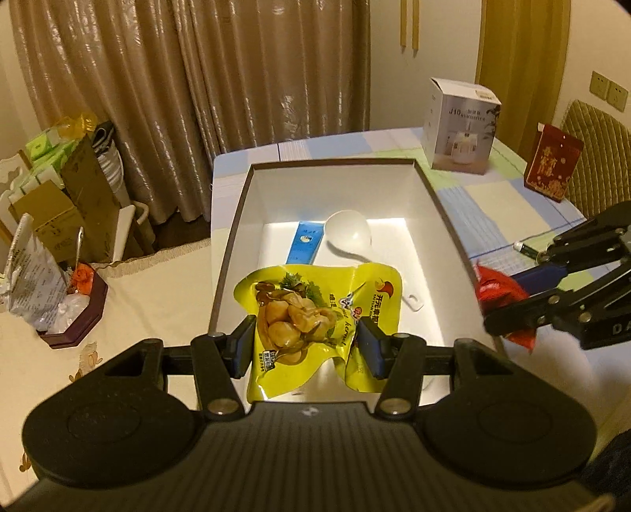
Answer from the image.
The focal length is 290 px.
The camera is separated from the spot at (x=59, y=288) by 0.67 meters.
Between the spot at (x=161, y=176) and the spot at (x=258, y=181), the greater distance from the camera belongs to the spot at (x=161, y=176).
Between the spot at (x=410, y=110) and the spot at (x=269, y=86), the greater distance from the camera belongs to the spot at (x=269, y=86).
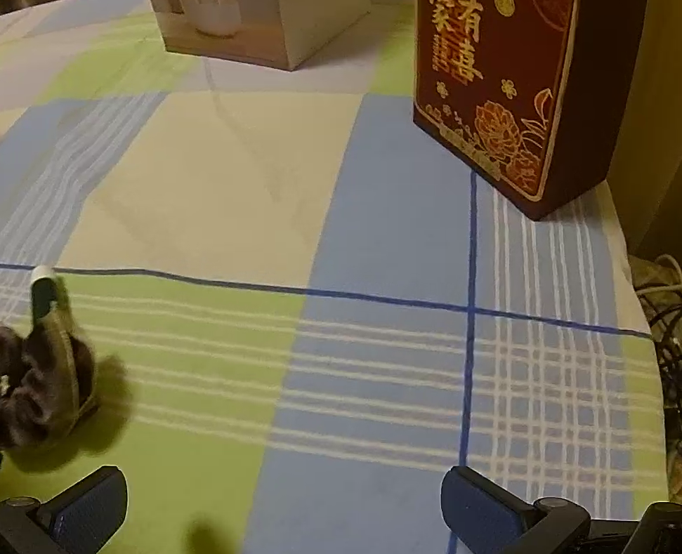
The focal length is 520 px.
The camera is separated from the spot at (x=492, y=206) by 0.27 meters.
Between the spot at (x=589, y=290) and the spot at (x=155, y=441), the greater distance from the camera belongs to the spot at (x=589, y=290).
Between the spot at (x=226, y=315) and the spot at (x=34, y=119), the greater distance from the camera belongs to the spot at (x=34, y=119).
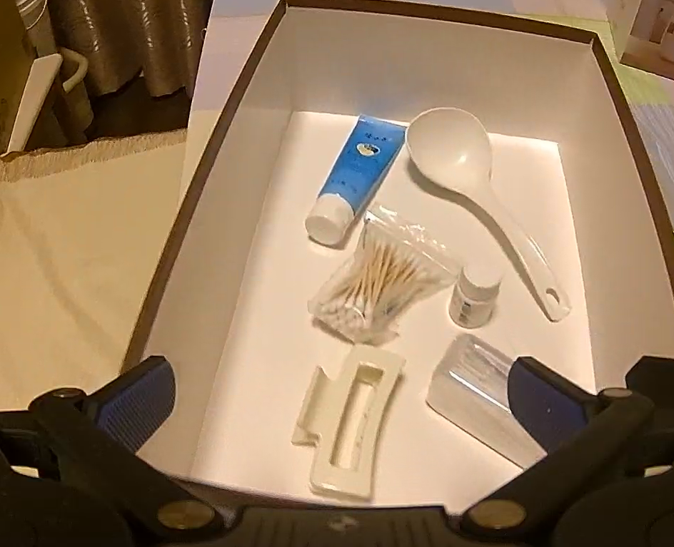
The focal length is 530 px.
The camera is separated from the spot at (x=255, y=15) by 0.56 meters.
Between the spot at (x=377, y=483) and the spot at (x=161, y=376), the greater distance from the camera belongs to the spot at (x=377, y=483).
Between the spot at (x=540, y=177) and the spot at (x=671, y=294), the greater distance from the camera belongs to the spot at (x=540, y=177).
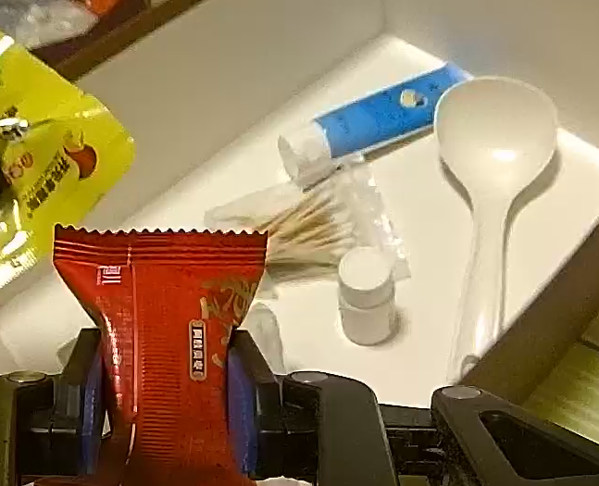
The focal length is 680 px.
The camera is separated from the spot at (x=492, y=175) by 0.39 meters.
Between the spot at (x=589, y=259) and the spot at (x=523, y=451), the greater distance from the camera belongs to the spot at (x=589, y=259).
Between the spot at (x=445, y=345) and the spot at (x=88, y=200), the greater distance from the camera belongs to the spot at (x=445, y=345).
